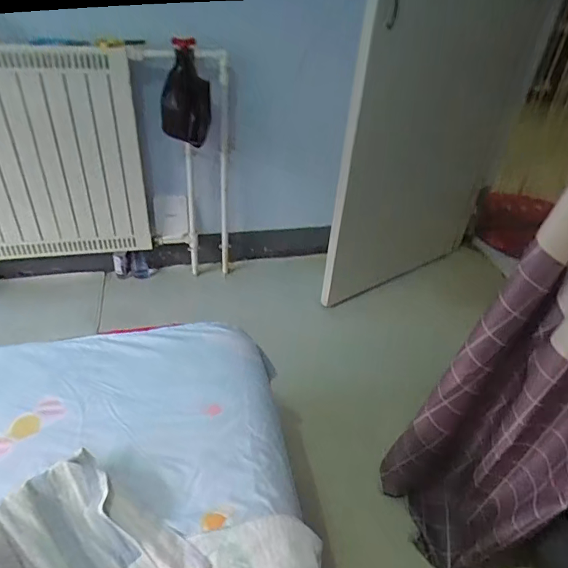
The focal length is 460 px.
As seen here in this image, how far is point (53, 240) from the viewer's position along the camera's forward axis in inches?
69.24

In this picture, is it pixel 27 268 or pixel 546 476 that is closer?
pixel 546 476

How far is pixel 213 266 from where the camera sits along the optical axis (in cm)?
205.8

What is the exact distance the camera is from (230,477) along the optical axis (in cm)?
76.2

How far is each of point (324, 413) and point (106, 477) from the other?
76.1cm

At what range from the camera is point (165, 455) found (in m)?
0.789

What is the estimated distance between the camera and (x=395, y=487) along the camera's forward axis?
124.2 cm

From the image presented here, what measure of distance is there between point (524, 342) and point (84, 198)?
1.490 m

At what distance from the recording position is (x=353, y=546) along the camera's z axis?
116.1 cm

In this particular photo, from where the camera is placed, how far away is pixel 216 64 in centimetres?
145.0

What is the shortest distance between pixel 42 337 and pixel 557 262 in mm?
1942

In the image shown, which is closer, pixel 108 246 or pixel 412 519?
pixel 412 519

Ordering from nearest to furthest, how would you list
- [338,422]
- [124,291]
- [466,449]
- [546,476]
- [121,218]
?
[546,476], [466,449], [338,422], [121,218], [124,291]

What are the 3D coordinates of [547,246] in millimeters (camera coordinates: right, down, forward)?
(492, -69, 854)

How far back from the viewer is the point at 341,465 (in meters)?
1.275

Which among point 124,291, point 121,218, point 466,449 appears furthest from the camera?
point 124,291

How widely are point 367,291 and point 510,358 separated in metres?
1.281

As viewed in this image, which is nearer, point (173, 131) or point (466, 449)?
point (466, 449)

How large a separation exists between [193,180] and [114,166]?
28.0 centimetres

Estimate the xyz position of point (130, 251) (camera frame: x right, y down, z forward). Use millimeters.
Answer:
(-626, -132, 1864)

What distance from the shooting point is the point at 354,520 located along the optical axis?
47.33 inches

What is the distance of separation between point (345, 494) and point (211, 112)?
1.284m

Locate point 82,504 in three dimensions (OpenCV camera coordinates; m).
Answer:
(-0.300, 0.329, 0.681)
